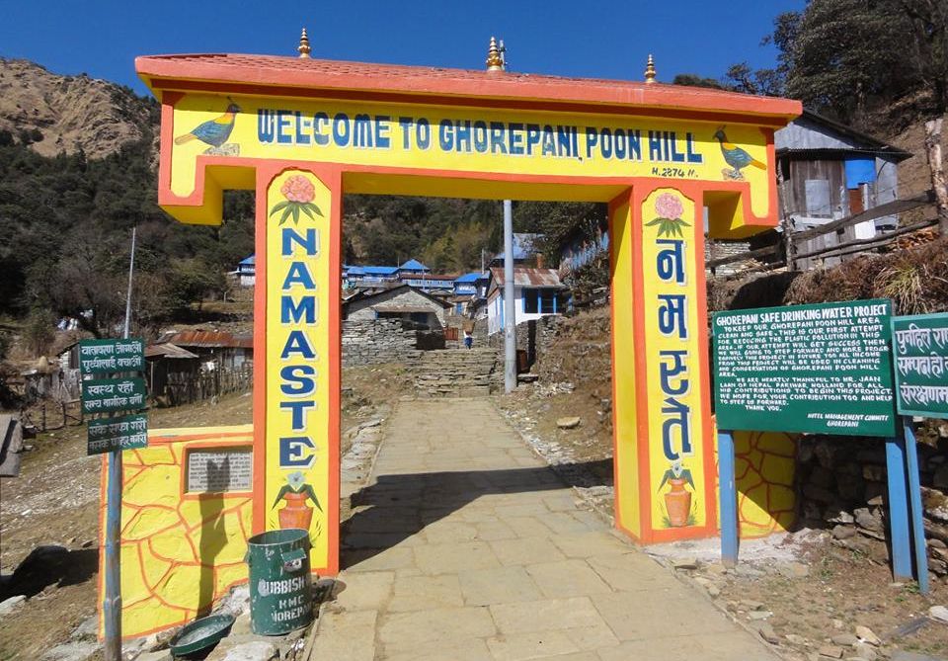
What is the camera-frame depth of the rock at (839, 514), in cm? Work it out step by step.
Edges: (823, 515), (855, 517)
Real size parallel to the image plane ≈ 26.8 cm
Apparent size = √((855 - 823)² + (517 - 515)²) = 32 px
Focal length ≈ 560 px
Depth = focal length · real size / apparent size = 560 · 26.8 / 32 = 469.0 cm
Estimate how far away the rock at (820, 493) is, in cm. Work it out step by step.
Edges: (801, 490), (834, 497)
Real size parallel to the image plane ≈ 30.2 cm
Apparent size = √((834 - 801)² + (497 - 490)²) = 34 px
Depth = focal length · real size / apparent size = 560 · 30.2 / 34 = 497.4 cm
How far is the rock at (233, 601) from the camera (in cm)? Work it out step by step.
Edges: (235, 586), (235, 618)
Real size parallel to the image plane ≈ 24.8 cm
Apparent size = 618 - 586 = 32 px
Depth = focal length · real size / apparent size = 560 · 24.8 / 32 = 434.0 cm
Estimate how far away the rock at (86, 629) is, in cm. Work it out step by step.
Edges: (72, 631), (98, 631)
Real size parallel to the image plane ≈ 23.3 cm
Apparent size = 98 - 72 = 26 px
Depth = focal length · real size / apparent size = 560 · 23.3 / 26 = 501.8 cm
